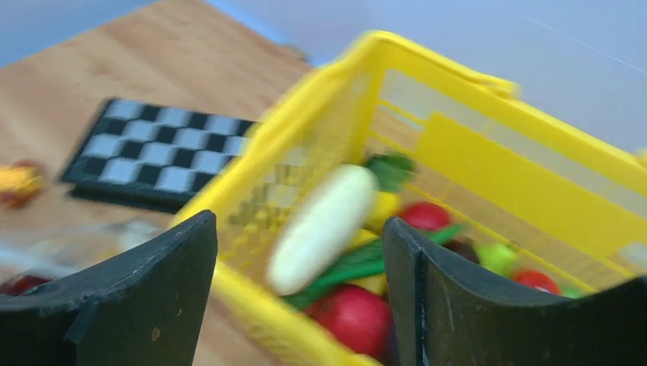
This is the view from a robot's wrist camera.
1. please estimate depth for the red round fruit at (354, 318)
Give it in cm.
36.3 centimetres
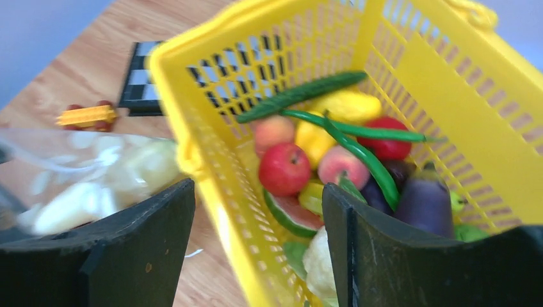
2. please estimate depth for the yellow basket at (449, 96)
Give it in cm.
32.9 centimetres
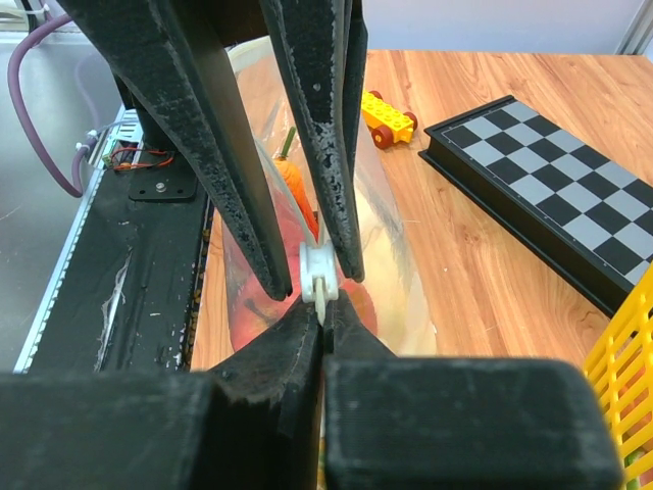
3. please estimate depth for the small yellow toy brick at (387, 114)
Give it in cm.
55.3 centimetres
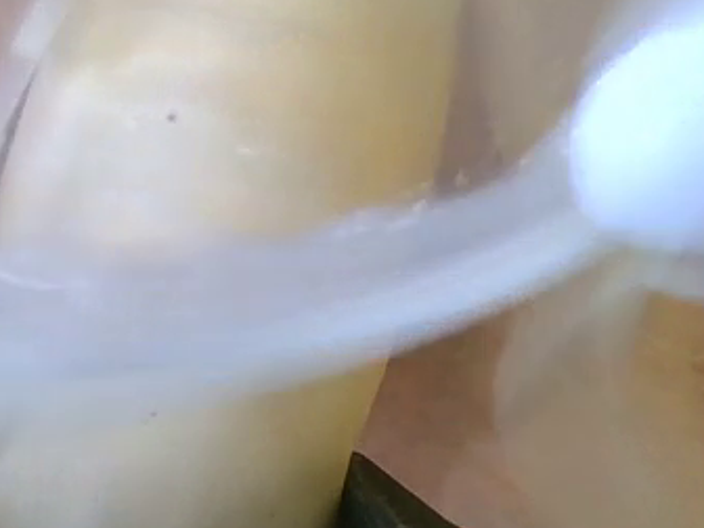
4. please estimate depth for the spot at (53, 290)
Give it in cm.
11.5 centimetres
